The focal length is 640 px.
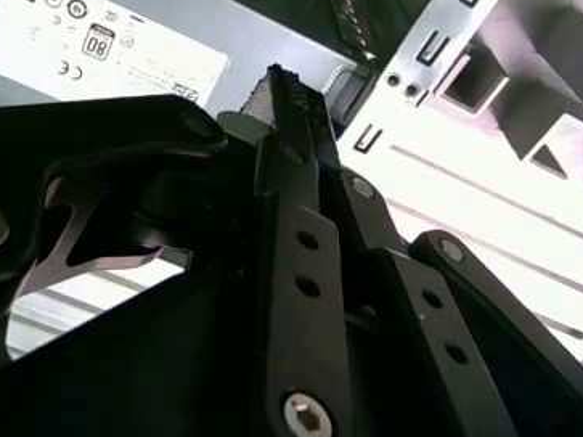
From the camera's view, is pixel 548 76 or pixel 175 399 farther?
pixel 548 76

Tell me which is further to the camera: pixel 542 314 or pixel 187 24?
pixel 542 314

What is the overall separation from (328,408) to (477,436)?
0.060 ft

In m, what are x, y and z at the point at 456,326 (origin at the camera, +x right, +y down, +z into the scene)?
(0.023, 0.015, 0.092)

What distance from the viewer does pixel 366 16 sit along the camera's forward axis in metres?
0.261

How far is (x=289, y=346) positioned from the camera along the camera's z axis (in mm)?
71

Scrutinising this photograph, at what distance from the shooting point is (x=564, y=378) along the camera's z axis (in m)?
0.097

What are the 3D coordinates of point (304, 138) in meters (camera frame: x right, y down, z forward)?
(0.002, -0.016, 0.126)

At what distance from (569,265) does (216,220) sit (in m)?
0.442

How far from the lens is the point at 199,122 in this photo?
110mm

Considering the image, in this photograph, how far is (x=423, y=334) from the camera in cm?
8.5

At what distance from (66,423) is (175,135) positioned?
0.173ft

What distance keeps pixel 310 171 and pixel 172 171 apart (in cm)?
2.6

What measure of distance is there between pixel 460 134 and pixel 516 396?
1.100 feet

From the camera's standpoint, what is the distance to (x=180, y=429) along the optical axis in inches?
2.68

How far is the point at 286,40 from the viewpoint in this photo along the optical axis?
20.9cm

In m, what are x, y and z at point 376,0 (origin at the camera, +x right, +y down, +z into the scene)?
(0.039, -0.098, 0.282)

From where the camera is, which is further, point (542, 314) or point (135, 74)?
point (542, 314)

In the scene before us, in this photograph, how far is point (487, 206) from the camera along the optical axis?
45.6 cm

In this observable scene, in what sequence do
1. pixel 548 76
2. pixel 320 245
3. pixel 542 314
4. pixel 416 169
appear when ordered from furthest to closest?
pixel 542 314 > pixel 416 169 > pixel 548 76 > pixel 320 245

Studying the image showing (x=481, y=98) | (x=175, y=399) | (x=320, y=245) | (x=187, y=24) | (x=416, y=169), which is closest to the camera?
(x=175, y=399)

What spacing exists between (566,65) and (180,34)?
234 mm

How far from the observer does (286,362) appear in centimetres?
6.9
